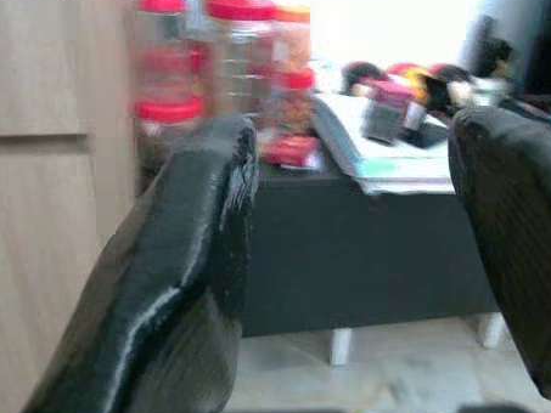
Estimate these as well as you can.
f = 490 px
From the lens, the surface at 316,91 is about one hundred centimetres away.
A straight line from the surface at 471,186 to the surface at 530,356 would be three centimetres long.
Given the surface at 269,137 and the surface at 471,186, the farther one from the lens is the surface at 269,137.
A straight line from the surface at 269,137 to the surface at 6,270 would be forty-four centimetres long.
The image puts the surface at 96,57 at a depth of fifty-four centimetres.
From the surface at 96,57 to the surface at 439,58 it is eighty-seven centimetres.
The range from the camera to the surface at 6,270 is sixty-two centimetres.
